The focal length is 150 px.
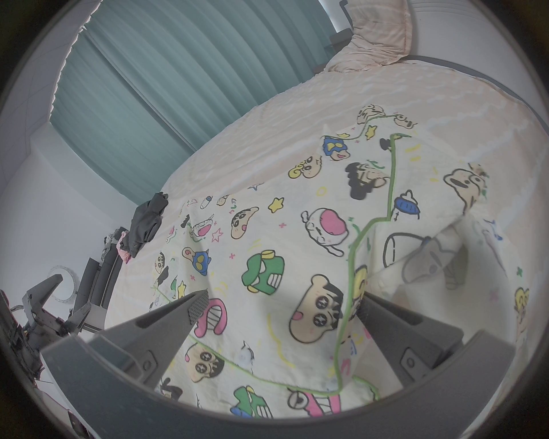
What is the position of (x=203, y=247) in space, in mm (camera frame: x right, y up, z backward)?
(-107, -42, -209)

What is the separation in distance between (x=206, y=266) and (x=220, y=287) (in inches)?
1.93

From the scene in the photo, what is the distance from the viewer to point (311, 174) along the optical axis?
17.2 centimetres

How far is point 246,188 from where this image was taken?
22.6 centimetres

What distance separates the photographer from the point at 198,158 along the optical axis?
0.77m

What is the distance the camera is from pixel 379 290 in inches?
3.04

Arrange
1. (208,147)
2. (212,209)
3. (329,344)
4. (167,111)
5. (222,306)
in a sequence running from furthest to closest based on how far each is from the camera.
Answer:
(167,111), (208,147), (212,209), (222,306), (329,344)

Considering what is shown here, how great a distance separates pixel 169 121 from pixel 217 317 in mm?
1723

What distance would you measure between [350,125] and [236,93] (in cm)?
130.9

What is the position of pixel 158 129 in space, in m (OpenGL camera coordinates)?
(-1.187, 0.930, -1.118)

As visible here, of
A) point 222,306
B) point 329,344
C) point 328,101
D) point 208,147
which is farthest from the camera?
point 208,147

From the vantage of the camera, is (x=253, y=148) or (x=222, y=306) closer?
(x=222, y=306)

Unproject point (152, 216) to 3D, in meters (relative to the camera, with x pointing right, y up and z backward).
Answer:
(-0.506, 0.013, -0.507)

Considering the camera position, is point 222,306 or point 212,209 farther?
point 212,209

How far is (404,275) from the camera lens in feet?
0.24

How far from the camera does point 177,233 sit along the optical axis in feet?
0.93

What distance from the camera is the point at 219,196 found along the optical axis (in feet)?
0.91

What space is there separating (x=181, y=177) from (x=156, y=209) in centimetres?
27.3

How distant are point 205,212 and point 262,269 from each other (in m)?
0.19

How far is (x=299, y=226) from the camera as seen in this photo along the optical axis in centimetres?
13.8

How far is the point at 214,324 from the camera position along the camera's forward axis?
0.405 ft

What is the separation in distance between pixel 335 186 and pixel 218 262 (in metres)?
0.16

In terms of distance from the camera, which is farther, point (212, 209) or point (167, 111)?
point (167, 111)
